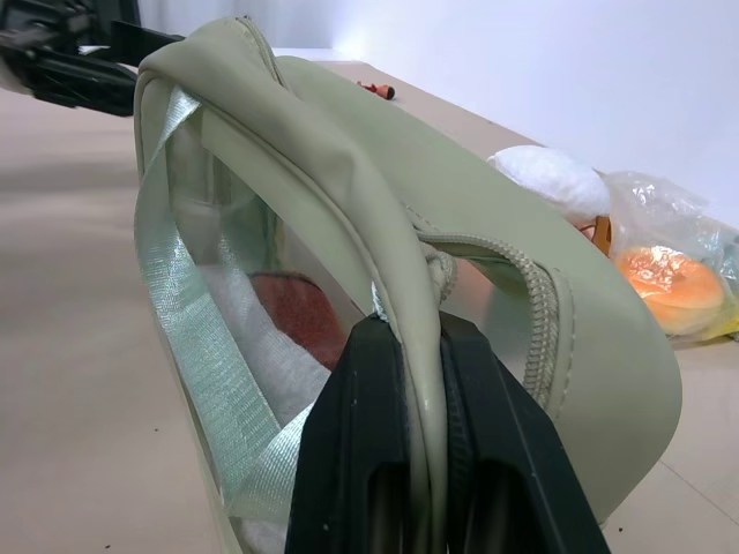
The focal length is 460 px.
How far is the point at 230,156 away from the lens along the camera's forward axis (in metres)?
0.14

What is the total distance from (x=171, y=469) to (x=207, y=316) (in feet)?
0.25

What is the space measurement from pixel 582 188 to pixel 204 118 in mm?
282

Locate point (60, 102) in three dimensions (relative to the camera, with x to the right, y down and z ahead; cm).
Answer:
(-16.7, -9.6, 24.8)

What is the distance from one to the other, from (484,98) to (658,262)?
476mm

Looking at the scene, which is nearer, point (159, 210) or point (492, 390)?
point (492, 390)

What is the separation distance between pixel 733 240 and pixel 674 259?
0.143 ft

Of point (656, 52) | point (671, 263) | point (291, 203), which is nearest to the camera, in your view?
point (291, 203)

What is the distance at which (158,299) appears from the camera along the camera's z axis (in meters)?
0.19

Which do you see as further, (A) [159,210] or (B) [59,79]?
(B) [59,79]

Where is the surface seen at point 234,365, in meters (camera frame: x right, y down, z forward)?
(-0.046, 0.032, 0.162)

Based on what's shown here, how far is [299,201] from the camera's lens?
0.371ft

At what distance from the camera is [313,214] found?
10.9 cm

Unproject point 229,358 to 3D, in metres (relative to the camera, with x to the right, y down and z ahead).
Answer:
(-0.049, 0.030, 0.166)

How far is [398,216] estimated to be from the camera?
0.308 feet

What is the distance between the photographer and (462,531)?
0.06 m

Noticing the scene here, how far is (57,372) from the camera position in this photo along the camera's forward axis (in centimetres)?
23.5

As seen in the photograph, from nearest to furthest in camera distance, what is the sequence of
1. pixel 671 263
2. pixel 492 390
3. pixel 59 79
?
pixel 492 390 → pixel 59 79 → pixel 671 263

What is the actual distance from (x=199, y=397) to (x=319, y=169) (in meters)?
0.11

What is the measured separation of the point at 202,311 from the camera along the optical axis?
18.6cm

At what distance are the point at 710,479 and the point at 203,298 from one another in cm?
27.9

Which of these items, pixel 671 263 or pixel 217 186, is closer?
pixel 217 186

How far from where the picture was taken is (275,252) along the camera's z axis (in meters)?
0.22
